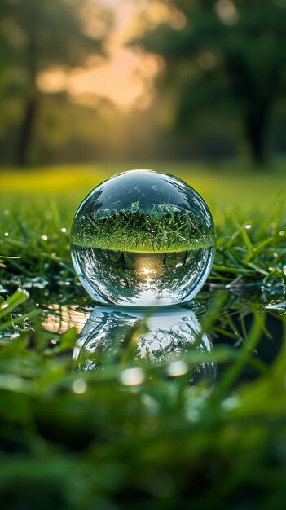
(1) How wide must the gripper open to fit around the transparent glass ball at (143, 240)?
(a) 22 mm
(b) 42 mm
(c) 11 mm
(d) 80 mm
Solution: (d)
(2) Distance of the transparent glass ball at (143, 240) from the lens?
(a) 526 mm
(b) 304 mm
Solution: (a)
